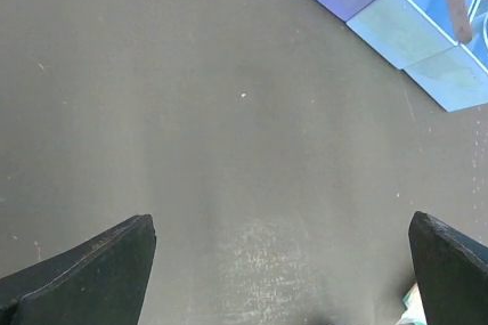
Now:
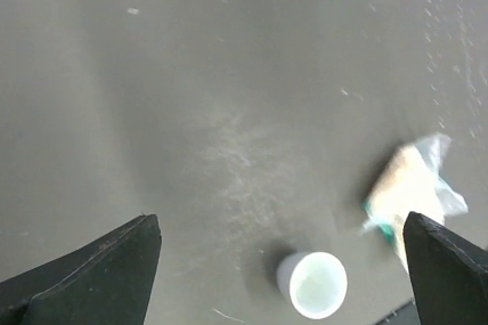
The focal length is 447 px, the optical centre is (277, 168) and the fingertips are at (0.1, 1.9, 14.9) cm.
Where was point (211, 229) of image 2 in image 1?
[267, 287]
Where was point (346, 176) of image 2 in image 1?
[390, 268]
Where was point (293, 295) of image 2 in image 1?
out of view
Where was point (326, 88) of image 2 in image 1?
[383, 189]
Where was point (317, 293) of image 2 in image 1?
out of view
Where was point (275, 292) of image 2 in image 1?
out of view
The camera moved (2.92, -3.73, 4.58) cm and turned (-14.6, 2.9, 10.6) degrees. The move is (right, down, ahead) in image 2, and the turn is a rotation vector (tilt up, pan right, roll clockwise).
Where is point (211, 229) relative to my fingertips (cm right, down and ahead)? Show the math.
Match in image 1: (267, 287)
Lens distortion: small
Without the rotation = (267, 287) rotated by (14.6, -2.9, -10.6) degrees = (256, 173)
Parallax in y = 173 − 229 = -56 px
Pixels from centre = 173 − 168 = 5 px
Depth = (focal length × move down − pixels from centre × move ahead) / parallax = (447 × (-3.73) − 5 × 4.58) / (-56) = (-1667.31 − 22.9) / (-56) = -1690.21 / (-56) = 30.2 cm
Right of the camera = (x − centre x) × depth / focal length = (211 − 277) × 30.2 / 447 = -4.5 cm
Down from the camera = (y − centre y) × depth / focal length = (229 − 168) × 30.2 / 447 = 4.1 cm
From the fingertips = (right, down, depth) − fingertips = (-4.5, 4.1, 30.2) − (0.1, 1.9, 14.9) = (-4.6, 2.2, 15.3) cm
Would closing now pinch that exact spot? no
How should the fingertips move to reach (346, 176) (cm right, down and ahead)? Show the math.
Match in image 1: (390, 268)
Lens distortion: small
Without the rotation = (390, 268) rotated by (14.6, -2.9, -10.6) degrees = (370, 133)
Parallax in y = 133 − 176 = -43 px
Pixels from centre = 133 − 168 = -35 px
Depth = (focal length × move down − pixels from centre × move ahead) / parallax = (447 × (-3.73) − (-35) × 4.58) / (-43) = (-1667.31 − (-160.3)) / (-43) = -1507.01 / (-43) = 35.0 cm
Right of the camera = (x − centre x) × depth / focal length = (346 − 277) × 35.0 / 447 = 5.4 cm
Down from the camera = (y − centre y) × depth / focal length = (176 − 168) × 35.0 / 447 = 0.6 cm
From the fingertips = (right, down, depth) − fingertips = (5.4, 0.6, 35.0) − (0.1, 1.9, 14.9) = (5.3, -1.3, 20.1) cm
Would closing now pinch that exact spot? no
